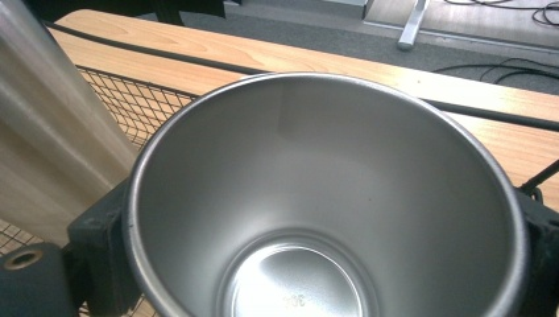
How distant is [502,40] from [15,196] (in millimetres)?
1908

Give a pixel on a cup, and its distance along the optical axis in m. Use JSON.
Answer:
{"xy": [317, 218], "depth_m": 0.128}

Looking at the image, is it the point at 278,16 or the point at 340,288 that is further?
the point at 278,16

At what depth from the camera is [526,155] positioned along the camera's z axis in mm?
242

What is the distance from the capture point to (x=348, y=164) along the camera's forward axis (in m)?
0.112

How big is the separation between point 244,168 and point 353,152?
0.042 meters

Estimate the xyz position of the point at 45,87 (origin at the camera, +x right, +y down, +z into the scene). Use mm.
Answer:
(-110, -33, 134)

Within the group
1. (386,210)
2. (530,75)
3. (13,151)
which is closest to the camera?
(386,210)

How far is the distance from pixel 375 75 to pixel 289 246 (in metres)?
0.252

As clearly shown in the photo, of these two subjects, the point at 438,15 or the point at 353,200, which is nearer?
the point at 353,200

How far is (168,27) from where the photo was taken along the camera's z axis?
1.399 feet

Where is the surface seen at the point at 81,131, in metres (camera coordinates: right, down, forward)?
(-0.111, -0.015, 0.160)

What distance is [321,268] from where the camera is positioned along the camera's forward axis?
0.124 m

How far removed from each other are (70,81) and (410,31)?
1673 mm

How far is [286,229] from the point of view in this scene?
0.132 m

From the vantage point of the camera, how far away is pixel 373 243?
11.2cm

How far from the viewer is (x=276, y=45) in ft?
1.228

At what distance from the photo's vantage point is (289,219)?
13.1 centimetres
